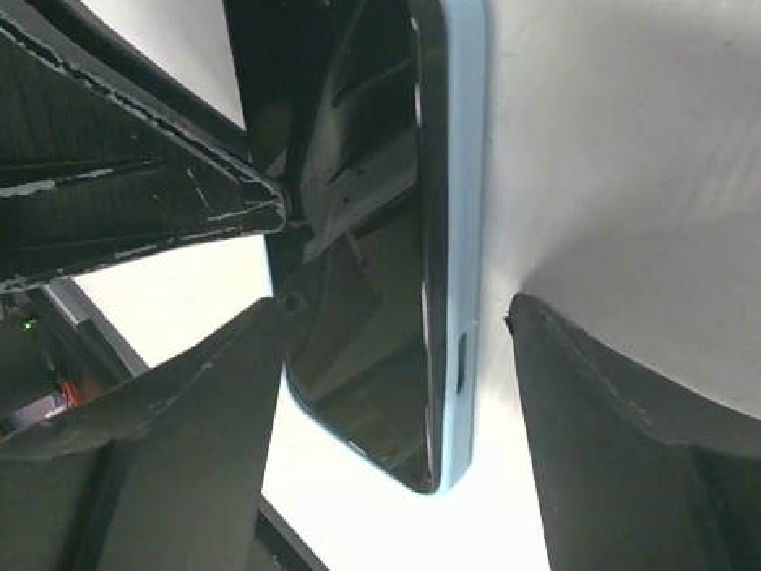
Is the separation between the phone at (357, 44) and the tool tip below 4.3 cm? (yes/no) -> No
